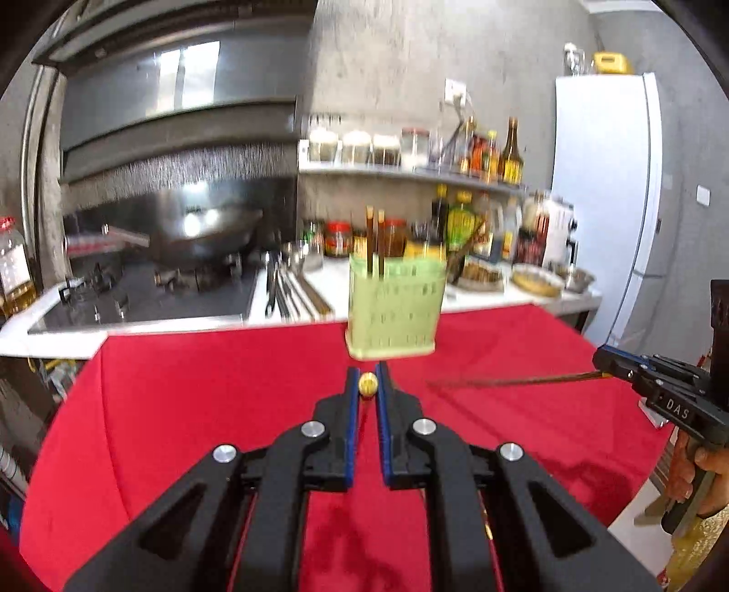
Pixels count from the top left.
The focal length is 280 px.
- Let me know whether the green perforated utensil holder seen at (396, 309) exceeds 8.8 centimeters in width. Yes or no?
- Yes.
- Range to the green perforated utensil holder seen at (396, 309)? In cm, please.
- 39.4 centimeters.
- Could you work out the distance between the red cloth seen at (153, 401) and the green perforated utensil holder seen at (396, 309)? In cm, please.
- 36.7 centimeters.
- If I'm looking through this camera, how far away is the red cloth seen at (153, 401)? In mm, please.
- 281 millimeters.
